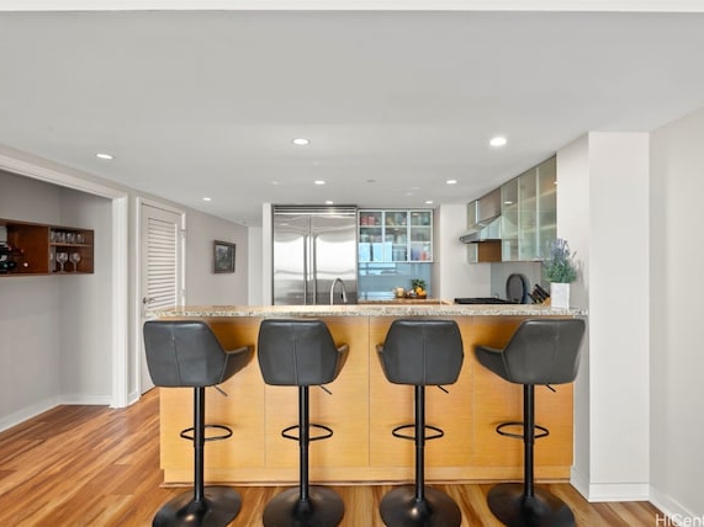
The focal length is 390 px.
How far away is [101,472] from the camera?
8.71 feet

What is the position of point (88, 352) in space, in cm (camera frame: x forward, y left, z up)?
(386, 256, -87)

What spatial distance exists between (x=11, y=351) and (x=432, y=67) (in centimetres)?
395

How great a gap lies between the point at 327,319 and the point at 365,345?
29 centimetres

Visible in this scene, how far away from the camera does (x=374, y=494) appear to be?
2.35m

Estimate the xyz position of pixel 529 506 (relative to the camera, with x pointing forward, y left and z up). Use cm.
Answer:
(214, -99, -135)

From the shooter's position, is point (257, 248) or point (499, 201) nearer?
point (499, 201)

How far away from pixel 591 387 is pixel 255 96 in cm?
241

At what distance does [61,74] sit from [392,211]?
417 centimetres

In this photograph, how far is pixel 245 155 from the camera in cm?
279

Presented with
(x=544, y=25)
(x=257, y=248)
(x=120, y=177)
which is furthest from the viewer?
(x=257, y=248)

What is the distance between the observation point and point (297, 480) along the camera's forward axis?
98.1 inches

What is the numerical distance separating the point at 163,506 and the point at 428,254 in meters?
4.11

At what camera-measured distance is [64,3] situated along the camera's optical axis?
121 centimetres

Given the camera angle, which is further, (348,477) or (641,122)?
(348,477)

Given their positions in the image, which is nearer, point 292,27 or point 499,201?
point 292,27

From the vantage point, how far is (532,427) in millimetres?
2147

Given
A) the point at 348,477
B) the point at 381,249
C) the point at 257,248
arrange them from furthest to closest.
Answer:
the point at 257,248, the point at 381,249, the point at 348,477

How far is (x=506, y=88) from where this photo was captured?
5.53 ft

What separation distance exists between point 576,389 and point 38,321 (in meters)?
4.44

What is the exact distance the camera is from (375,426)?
98.3 inches

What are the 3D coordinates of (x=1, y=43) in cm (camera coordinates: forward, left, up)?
(139, 122, 77)

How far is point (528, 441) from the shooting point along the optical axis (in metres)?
2.14
